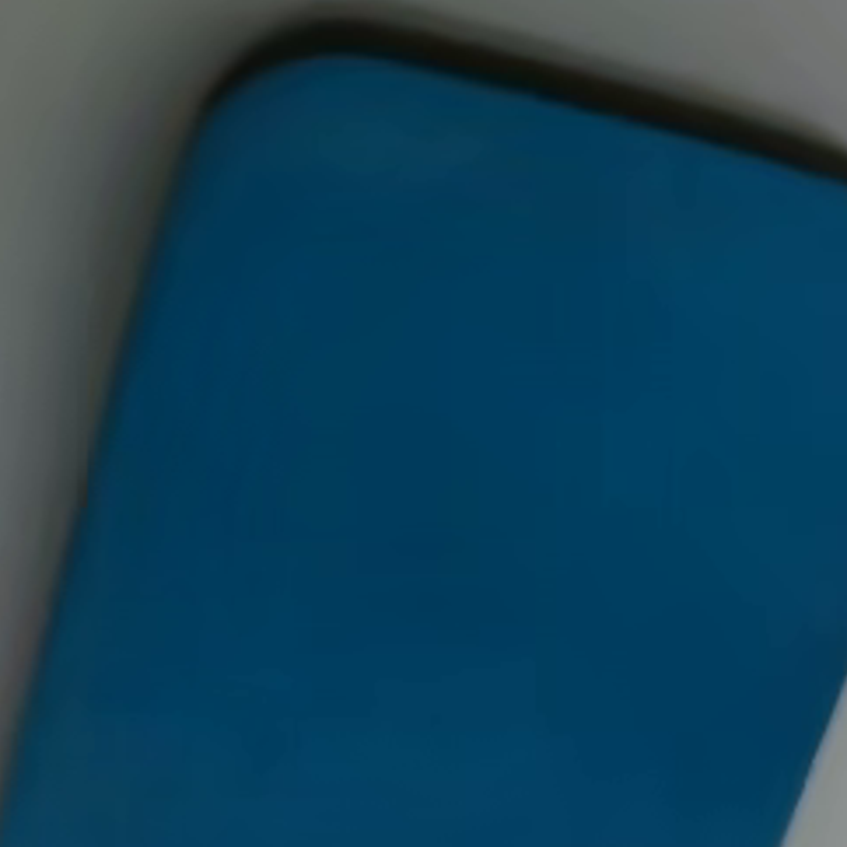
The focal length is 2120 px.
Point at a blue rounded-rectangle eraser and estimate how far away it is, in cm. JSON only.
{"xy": [533, 404], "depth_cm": 13.3}
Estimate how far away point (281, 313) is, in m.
0.13
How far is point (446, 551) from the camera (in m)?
0.14
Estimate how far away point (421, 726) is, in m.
0.14
